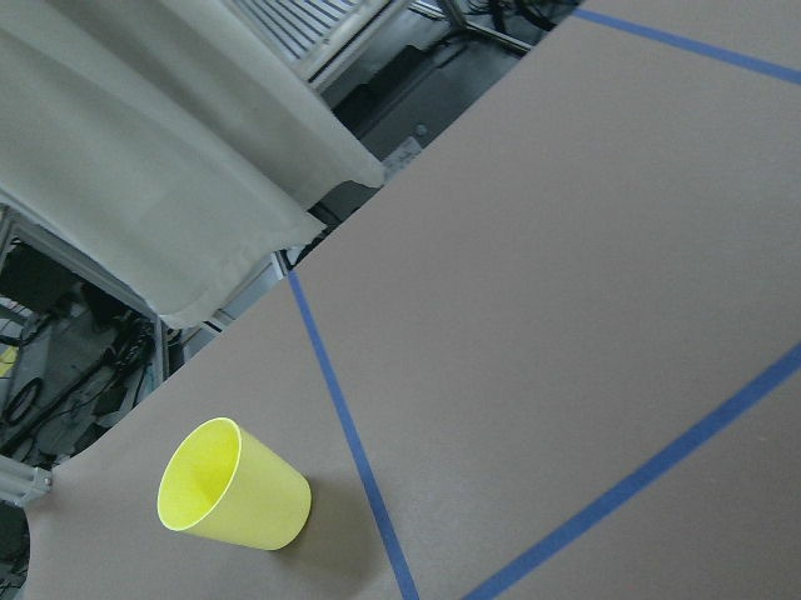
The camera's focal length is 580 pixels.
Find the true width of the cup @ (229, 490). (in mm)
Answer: roughly 74 millimeters
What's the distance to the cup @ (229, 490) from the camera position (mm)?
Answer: roughly 376 millimeters
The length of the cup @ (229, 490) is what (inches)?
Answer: roughly 4.2 inches
